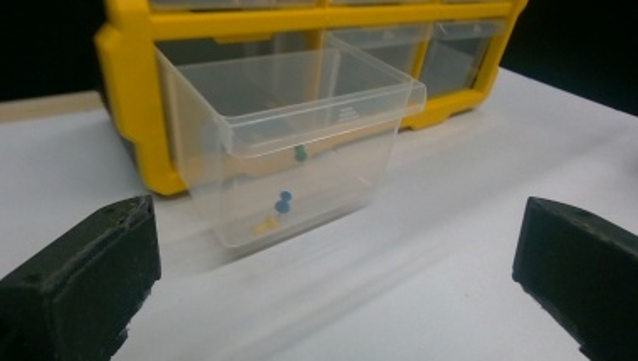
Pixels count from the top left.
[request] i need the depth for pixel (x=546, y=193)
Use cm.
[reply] 32.2
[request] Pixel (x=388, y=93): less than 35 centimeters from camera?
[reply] Yes
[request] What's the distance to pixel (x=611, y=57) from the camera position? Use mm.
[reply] 569
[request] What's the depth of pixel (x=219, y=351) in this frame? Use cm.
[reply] 17.2
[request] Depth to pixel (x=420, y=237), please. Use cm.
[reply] 25.5
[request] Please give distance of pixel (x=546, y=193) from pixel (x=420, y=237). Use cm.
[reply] 14.5
